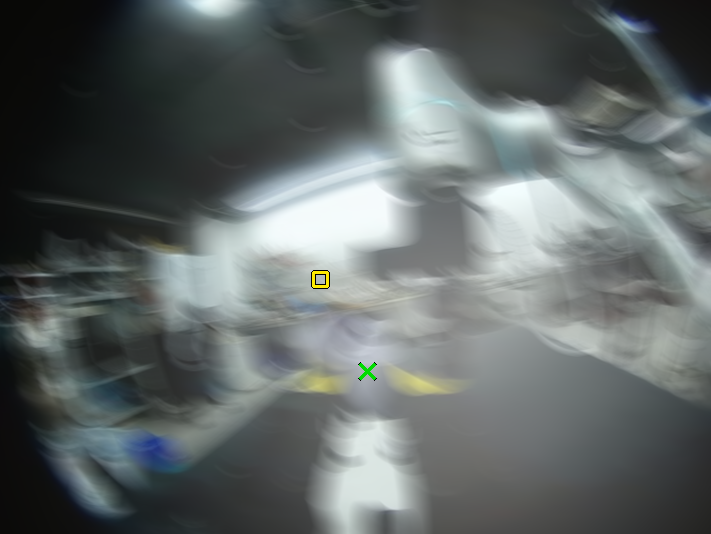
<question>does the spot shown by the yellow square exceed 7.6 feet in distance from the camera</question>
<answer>Yes.</answer>
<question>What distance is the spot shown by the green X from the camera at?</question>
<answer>0.3 feet.</answer>
